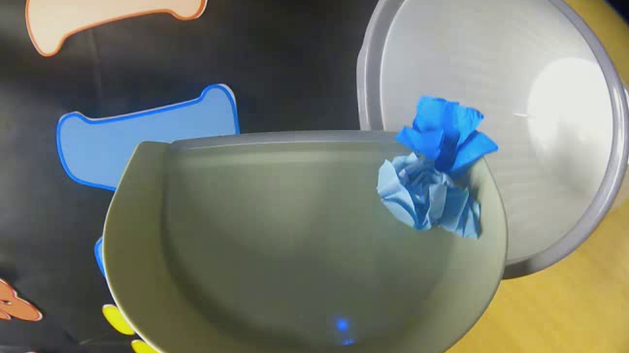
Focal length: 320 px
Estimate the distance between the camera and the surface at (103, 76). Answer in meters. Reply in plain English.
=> About 0.395 metres.
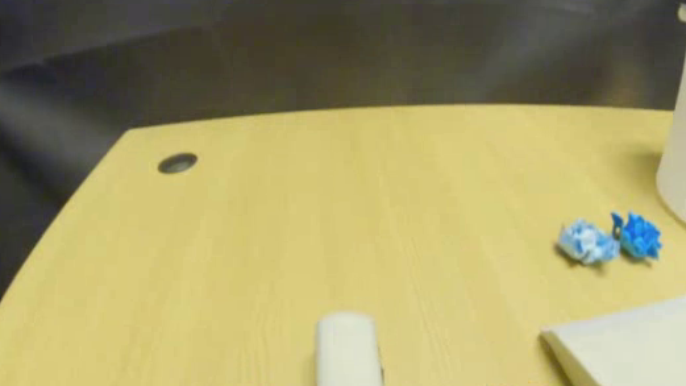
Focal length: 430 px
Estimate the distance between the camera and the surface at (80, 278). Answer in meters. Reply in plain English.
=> About 0.342 metres.
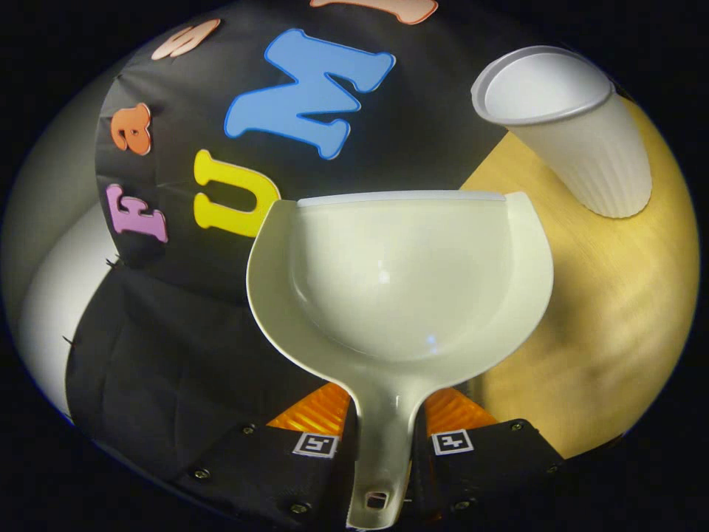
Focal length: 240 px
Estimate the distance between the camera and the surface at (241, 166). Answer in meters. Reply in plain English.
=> About 0.507 metres.
